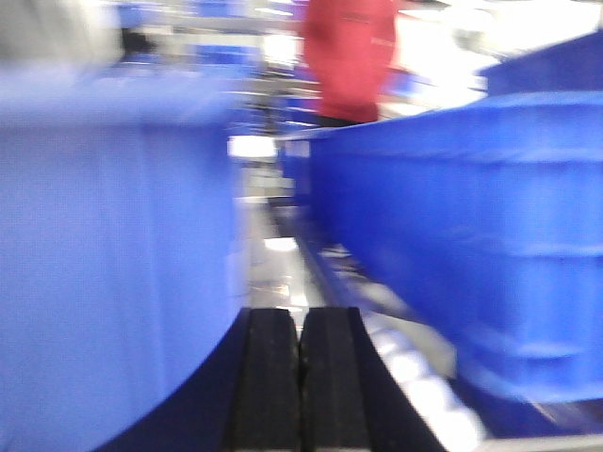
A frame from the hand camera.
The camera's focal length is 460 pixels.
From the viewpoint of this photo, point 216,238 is 0.23 meters away.
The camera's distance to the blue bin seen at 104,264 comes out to 0.21 meters.
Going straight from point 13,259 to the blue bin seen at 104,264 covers 0.04 meters.
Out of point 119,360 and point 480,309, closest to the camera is point 119,360.
